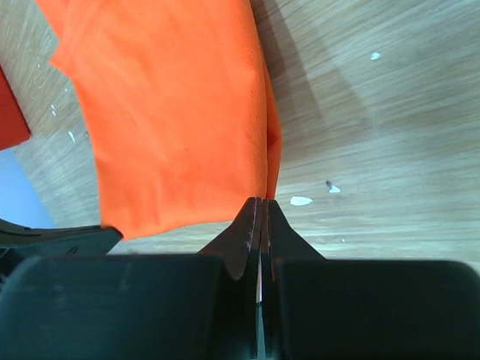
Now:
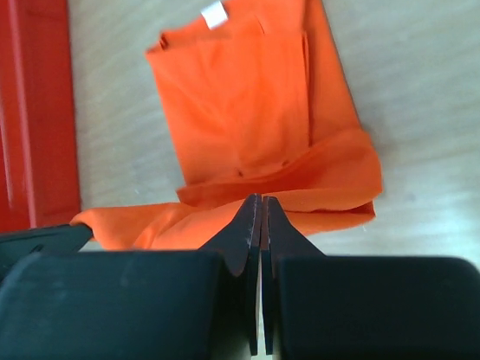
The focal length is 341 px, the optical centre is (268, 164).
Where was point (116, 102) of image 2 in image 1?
out of view
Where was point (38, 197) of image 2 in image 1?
out of view
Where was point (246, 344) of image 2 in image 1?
on the gripper
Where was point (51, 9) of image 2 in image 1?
out of view
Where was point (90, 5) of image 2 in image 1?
out of view
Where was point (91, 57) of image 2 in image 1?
out of view
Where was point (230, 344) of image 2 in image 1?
on the gripper
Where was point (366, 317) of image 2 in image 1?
on the gripper
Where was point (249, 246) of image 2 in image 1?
on the gripper
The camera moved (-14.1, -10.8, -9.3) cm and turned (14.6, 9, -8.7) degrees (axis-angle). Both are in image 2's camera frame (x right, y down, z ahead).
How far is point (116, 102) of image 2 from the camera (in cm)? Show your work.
Same point in image 1: out of view, so can't triangulate
Depth by eye ≈ 46.7 cm
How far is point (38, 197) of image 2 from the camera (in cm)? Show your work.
Same point in image 1: out of view, so can't triangulate
Depth by eye ≈ 48.3 cm
